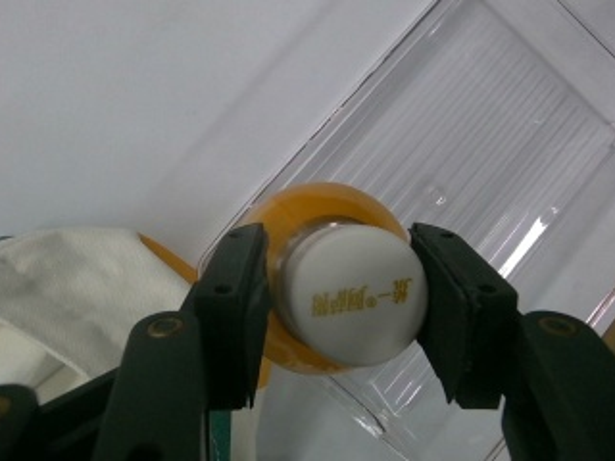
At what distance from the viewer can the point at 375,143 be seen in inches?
10.30

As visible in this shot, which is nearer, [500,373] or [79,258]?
[500,373]

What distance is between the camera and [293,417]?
0.248 metres

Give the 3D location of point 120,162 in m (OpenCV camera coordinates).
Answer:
(-0.109, -0.040, 0.239)

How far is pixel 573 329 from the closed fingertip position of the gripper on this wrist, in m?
0.058

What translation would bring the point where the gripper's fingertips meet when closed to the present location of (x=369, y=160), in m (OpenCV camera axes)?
(0.032, -0.051, 0.147)

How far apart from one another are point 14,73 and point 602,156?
37.3cm

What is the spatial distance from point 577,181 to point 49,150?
1.091 ft

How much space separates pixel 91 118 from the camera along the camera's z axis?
237 millimetres

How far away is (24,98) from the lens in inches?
9.12

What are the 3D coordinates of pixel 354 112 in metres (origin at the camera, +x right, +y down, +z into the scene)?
(0.029, -0.073, 0.260)

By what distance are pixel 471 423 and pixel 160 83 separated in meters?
0.285

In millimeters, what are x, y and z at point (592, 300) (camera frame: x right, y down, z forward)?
(192, 47, 283)

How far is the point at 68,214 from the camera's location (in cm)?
23.3

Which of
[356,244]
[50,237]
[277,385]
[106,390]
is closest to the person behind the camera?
[106,390]

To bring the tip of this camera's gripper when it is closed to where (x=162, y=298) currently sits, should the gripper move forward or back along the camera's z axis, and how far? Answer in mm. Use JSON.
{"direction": "forward", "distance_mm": 51}

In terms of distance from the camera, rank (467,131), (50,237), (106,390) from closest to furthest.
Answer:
(106,390), (50,237), (467,131)

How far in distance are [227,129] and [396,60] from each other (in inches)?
4.56

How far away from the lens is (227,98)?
0.249m

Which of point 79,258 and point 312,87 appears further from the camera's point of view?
point 312,87

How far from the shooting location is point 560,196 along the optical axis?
280mm

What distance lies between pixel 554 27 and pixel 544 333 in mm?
296

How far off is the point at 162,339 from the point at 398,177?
21.9 centimetres

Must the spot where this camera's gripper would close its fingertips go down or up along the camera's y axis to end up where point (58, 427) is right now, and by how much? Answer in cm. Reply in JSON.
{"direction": "down", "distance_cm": 2.1}

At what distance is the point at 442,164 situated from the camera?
0.268m

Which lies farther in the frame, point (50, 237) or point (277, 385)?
point (277, 385)

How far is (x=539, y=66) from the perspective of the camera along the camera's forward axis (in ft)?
0.925
